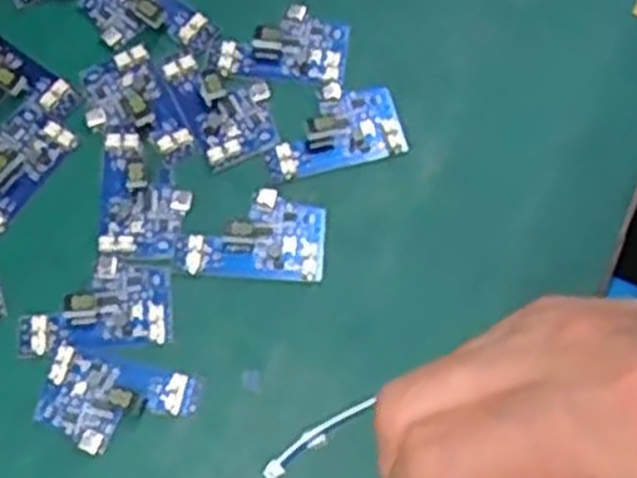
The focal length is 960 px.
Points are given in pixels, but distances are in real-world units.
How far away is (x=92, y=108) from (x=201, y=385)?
5.16 inches

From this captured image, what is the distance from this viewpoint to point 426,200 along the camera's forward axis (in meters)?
0.394

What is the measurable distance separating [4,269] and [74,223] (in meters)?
0.033

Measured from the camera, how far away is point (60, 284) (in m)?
0.376

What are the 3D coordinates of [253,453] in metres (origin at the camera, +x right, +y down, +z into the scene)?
(-0.024, 0.080, 0.353)

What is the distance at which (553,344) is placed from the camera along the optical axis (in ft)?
0.755

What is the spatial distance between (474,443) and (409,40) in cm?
24.5

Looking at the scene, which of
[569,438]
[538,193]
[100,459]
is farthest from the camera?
[538,193]

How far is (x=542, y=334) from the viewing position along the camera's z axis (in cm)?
23.5

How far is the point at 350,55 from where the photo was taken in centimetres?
41.8

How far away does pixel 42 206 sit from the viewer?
1.283 feet

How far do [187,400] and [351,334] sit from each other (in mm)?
68

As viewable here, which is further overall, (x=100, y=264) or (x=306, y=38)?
(x=306, y=38)

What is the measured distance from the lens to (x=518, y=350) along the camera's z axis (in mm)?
233

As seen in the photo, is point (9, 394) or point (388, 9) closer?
point (9, 394)

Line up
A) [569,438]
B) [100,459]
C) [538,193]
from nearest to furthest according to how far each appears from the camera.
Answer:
[569,438] < [100,459] < [538,193]

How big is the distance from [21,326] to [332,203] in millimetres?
133

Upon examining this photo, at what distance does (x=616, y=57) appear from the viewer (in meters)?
0.421

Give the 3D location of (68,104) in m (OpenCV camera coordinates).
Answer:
(-0.107, -0.057, 0.406)

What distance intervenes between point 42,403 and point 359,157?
0.161 metres

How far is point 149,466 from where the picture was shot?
1.151 ft

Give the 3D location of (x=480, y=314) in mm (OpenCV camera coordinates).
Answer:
(63, 29, 376)
